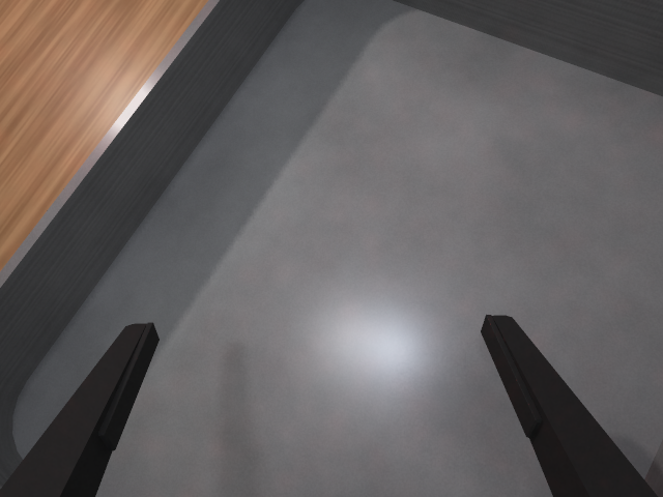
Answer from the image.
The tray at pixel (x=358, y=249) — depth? About 0.193 meters
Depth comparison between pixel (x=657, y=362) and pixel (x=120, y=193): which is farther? Pixel (x=120, y=193)
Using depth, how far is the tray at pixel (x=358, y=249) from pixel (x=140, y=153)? About 0.113 meters
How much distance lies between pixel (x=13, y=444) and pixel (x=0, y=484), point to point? About 0.024 meters
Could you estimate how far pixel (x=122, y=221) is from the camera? About 0.204 meters
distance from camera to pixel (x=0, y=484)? About 0.173 meters
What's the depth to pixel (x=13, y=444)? About 0.194 meters
